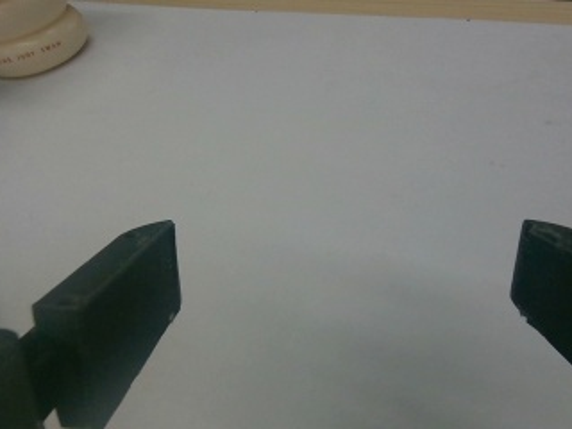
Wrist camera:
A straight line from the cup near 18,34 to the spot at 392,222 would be 14 inches long.
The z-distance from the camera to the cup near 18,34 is 13 inches.
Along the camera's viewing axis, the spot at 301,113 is 11 inches out.
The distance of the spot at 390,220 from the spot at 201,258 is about 4 inches.
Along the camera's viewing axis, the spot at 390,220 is 8 inches out.
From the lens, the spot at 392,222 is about 8 inches away.
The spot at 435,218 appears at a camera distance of 8 inches.
